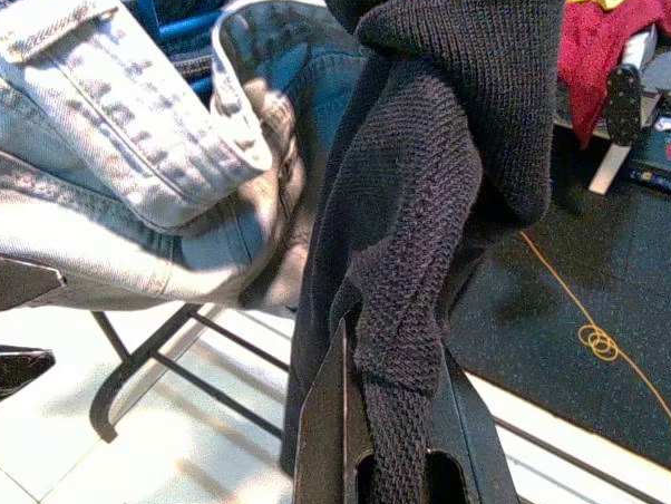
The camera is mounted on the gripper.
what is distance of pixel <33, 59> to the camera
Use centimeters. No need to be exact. 18 cm
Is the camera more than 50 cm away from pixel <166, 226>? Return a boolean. false
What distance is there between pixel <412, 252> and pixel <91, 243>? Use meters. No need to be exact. 0.22 m
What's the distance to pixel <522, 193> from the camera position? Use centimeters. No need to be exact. 8 cm
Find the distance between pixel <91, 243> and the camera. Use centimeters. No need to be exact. 24 cm
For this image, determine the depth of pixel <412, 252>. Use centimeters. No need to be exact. 7 cm
